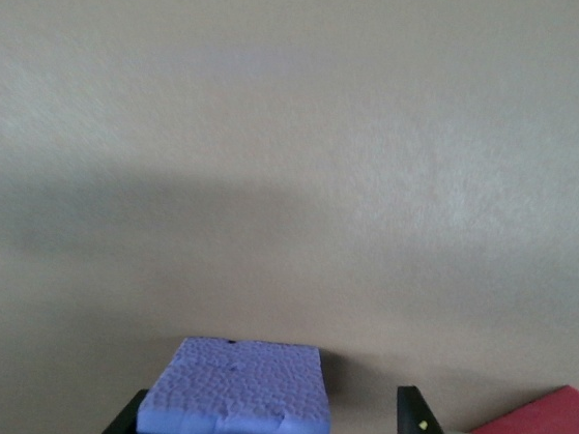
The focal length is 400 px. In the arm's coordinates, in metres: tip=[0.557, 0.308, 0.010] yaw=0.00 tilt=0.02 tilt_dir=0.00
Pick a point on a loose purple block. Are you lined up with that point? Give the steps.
Loose purple block: pixel (233, 422)
Going straight down, the gripper lands at: (280, 392)
Offset right in the picture ≈ -0.012 m
Offset up in the picture ≈ 0.014 m (measured in the arm's xy plane; from this camera angle, the point appears below the landing spot)
Picture right, in the arm's axes = (cos(yaw), sin(yaw)) = (cos(0.00), sin(0.00)) = (1.000, 0.000)
Picture up, in the arm's axes = (-sin(yaw), cos(yaw)) = (0.000, 1.000)
Move = offset right · picture right + offset up · picture up = -0.012 · (1.000, 0.000) + 0.014 · (0.000, 1.000) = (-0.012, 0.014) m
Target = tip + move = (0.557, 0.308) + (-0.012, 0.014) = (0.545, 0.322) m
Distance to move = √((-0.012)² + 0.014²) = 0.018 m
Lined up (within 0.02 m)? 0.018 < 0.02, so yes
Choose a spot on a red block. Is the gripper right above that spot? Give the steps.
Red block: pixel (563, 432)
Going straight down, the gripper lands at: (280, 392)
Offset right in the picture ≈ 0.117 m
Offset up in the picture ≈ -0.019 m
Picture right, in the arm's axes = (cos(yaw), sin(yaw)) = (cos(0.00), sin(0.00)) = (1.000, 0.000)
Picture up, in the arm's axes = (-sin(yaw), cos(yaw)) = (0.000, 1.000)
Move = offset right · picture right + offset up · picture up = 0.117 · (1.000, 0.000) + (-0.019) · (0.000, 1.000) = (0.117, -0.019) m
Target = tip + move = (0.557, 0.308) + (0.117, -0.019) = (0.674, 0.289) m
Distance to move = √(0.117² + (-0.019)²) = 0.119 m
Lined up (within 0.02 m)? 0.119 ≥ 0.02, so no
